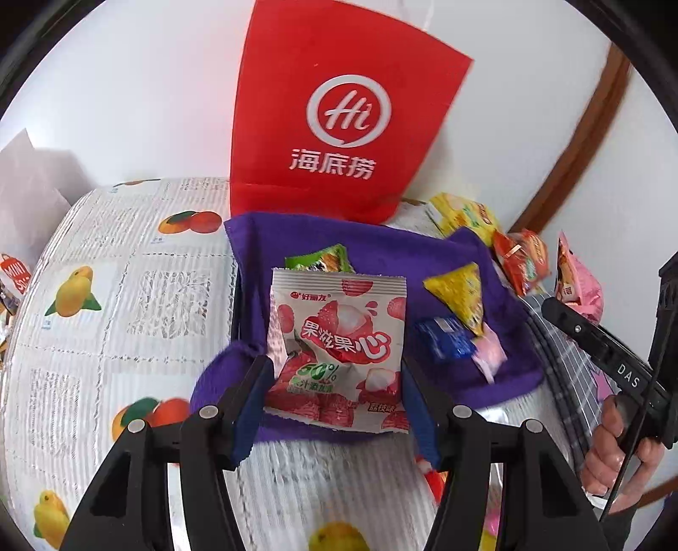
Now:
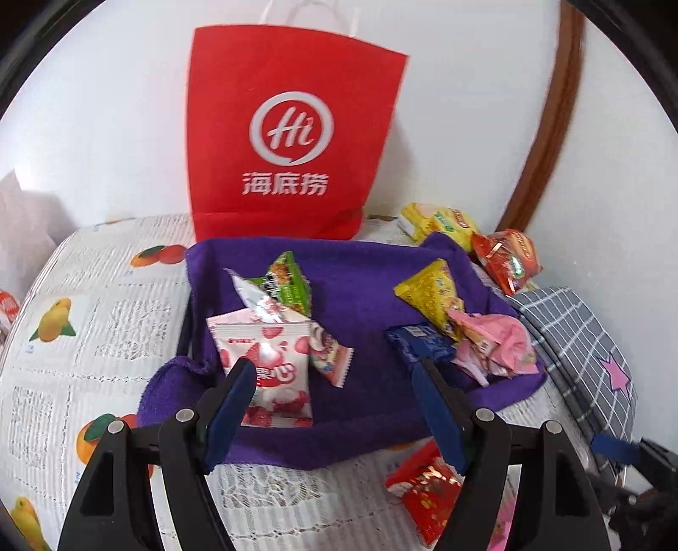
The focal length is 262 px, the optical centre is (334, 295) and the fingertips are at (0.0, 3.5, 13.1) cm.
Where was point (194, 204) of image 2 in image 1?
[235, 173]
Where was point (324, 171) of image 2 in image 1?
[373, 157]
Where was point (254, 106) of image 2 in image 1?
[315, 84]
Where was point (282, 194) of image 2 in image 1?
[329, 174]
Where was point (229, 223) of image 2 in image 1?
[270, 196]
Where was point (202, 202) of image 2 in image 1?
[244, 172]
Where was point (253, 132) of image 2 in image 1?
[310, 110]
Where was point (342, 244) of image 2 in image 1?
[382, 231]
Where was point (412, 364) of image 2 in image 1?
[438, 359]
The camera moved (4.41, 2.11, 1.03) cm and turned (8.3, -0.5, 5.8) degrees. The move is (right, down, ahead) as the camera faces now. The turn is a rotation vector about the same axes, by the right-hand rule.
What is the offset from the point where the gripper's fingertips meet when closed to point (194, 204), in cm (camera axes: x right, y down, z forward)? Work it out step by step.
Same point in image 1: (235, 173)
Lens distortion: too large to triangulate
Depth ≈ 26.1 cm
Right of the camera ≈ -16.4 cm
Down from the camera ≈ -10.7 cm
From the fingertips = (right, down, depth) − fingertips = (-16.4, -10.7, 26.1) − (0.0, 3.5, 13.1) = (-16.4, -14.2, 13.0) cm
Between the fingers? no
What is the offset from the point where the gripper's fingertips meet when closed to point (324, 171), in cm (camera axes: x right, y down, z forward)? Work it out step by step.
Same point in image 1: (373, 157)
Lens distortion: too large to triangulate
Depth ≈ 27.4 cm
Right of the camera ≈ -1.1 cm
Down from the camera ≈ -14.1 cm
From the fingertips = (right, down, depth) − fingertips = (-1.1, -14.1, 27.4) − (0.0, 3.5, 13.1) = (-1.1, -17.6, 14.3) cm
Between the fingers? no
